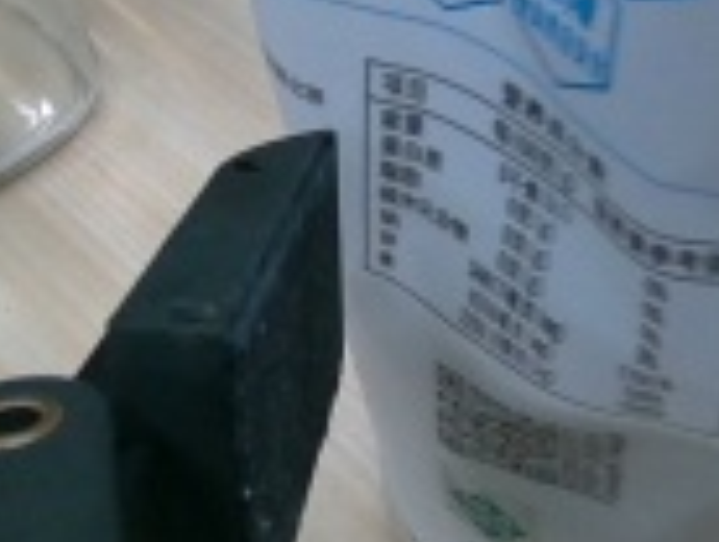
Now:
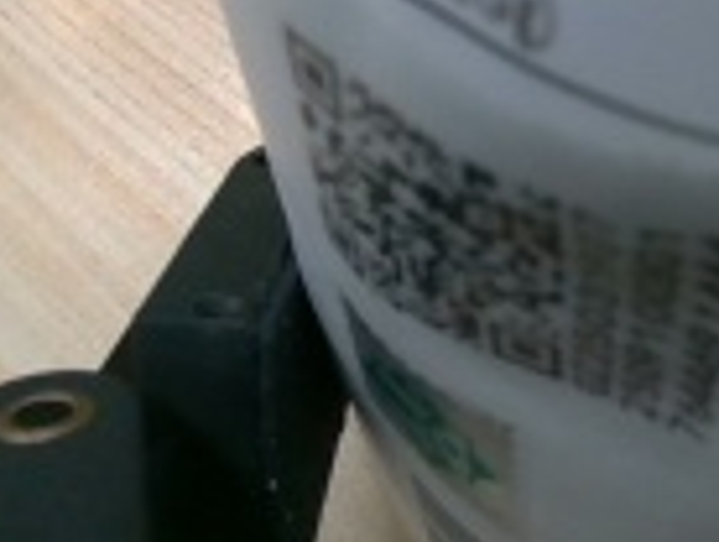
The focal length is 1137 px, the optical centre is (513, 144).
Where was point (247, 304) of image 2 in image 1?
on the gripper
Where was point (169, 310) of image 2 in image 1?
on the gripper
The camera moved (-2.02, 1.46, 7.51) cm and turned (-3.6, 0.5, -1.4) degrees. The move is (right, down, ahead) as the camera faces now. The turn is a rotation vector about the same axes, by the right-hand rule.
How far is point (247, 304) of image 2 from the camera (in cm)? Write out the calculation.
Match in image 1: it moves with the camera, so can't triangulate
Estimated depth ~ 8.0 cm
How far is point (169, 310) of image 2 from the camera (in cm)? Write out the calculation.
Match in image 1: it moves with the camera, so can't triangulate
Estimated depth ~ 7.9 cm
